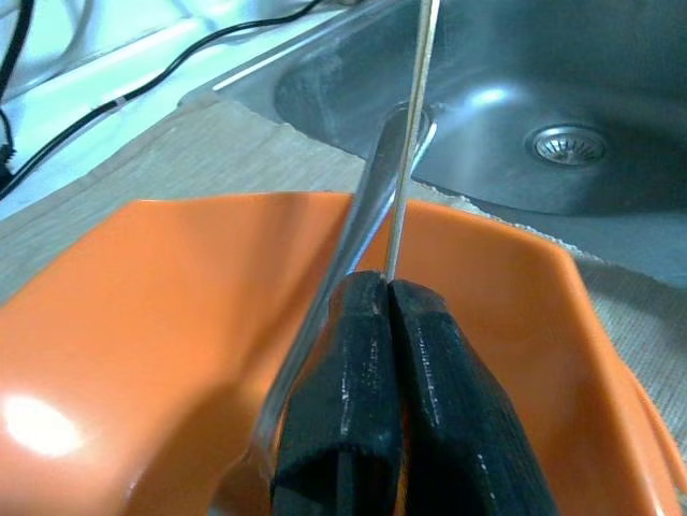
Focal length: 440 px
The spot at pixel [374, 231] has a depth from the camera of 14.6 centimetres.
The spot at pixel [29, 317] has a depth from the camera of 13.9 centimetres.
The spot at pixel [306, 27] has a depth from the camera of 46.1 centimetres.
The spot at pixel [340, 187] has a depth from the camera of 24.9 centimetres.
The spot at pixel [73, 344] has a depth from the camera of 14.1 centimetres.
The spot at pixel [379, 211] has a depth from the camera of 14.5 centimetres.
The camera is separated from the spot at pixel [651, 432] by 8.3 centimetres.
